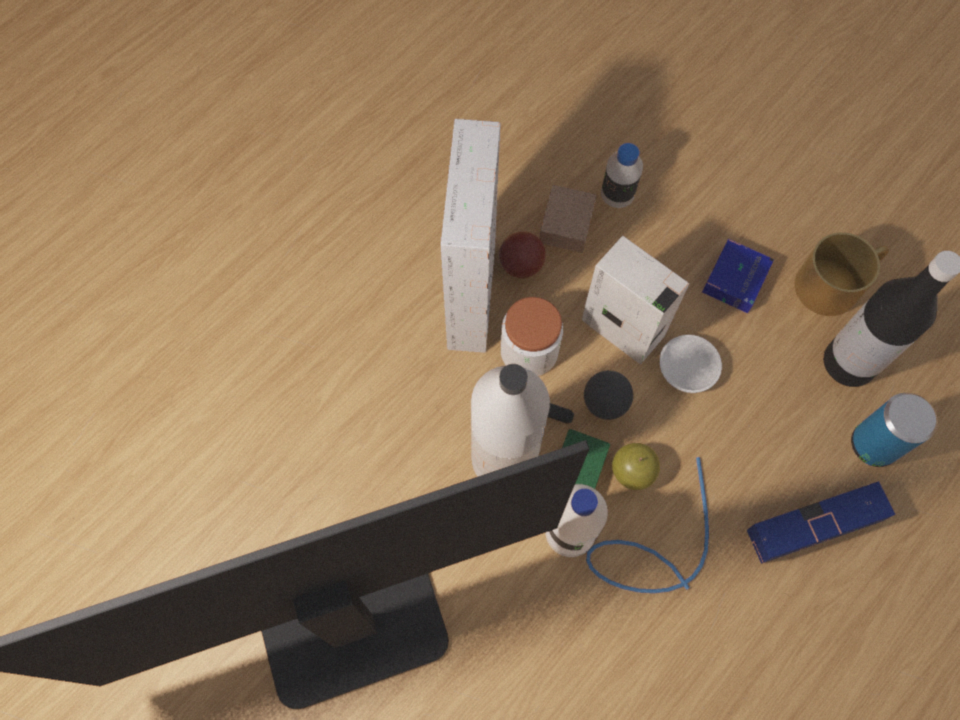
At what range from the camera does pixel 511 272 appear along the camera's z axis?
1.359 meters

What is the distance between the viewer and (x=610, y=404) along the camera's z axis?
1263mm

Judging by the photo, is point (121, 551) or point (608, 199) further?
point (608, 199)

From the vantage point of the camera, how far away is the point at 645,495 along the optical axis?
50.31 inches

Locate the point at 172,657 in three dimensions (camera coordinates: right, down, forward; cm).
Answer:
(-32.9, 31.8, 102.9)

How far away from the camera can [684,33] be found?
5.119 ft

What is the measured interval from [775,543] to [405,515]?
2.000 feet

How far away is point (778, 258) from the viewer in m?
1.410

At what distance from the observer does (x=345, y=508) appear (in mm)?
1268

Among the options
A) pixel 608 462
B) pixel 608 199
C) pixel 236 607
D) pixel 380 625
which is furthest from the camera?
pixel 608 199

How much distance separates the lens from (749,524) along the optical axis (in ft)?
4.149

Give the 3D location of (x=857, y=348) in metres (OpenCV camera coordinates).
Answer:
(0.490, -0.015, 1.247)

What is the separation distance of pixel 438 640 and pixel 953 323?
850 millimetres

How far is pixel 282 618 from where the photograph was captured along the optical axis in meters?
1.039

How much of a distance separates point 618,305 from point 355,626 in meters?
0.520

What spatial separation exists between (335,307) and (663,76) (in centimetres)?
64.3

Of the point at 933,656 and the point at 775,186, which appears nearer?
the point at 933,656
